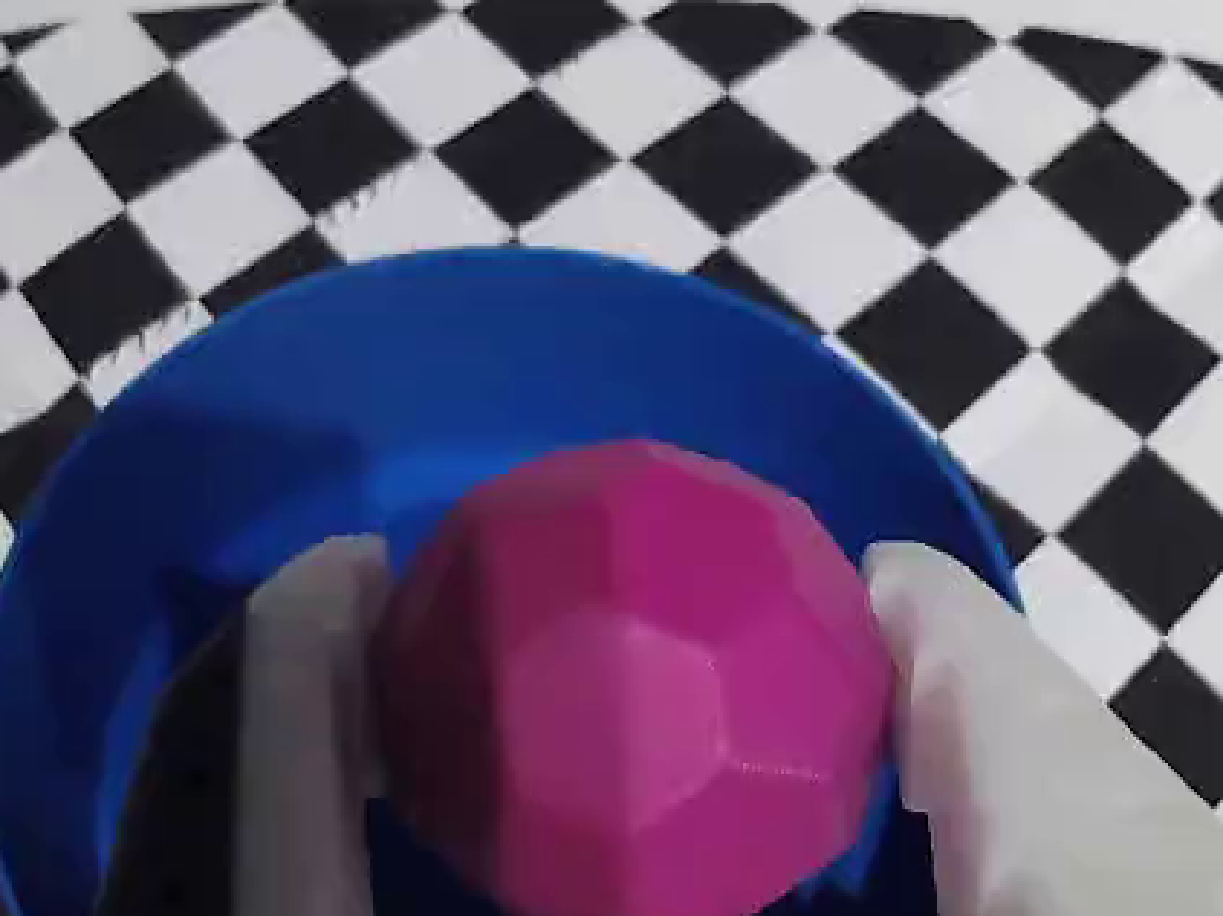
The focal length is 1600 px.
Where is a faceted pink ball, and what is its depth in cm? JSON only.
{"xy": [637, 666], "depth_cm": 9.6}
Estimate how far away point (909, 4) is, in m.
0.25
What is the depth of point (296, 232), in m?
0.21
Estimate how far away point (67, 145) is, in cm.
22.1
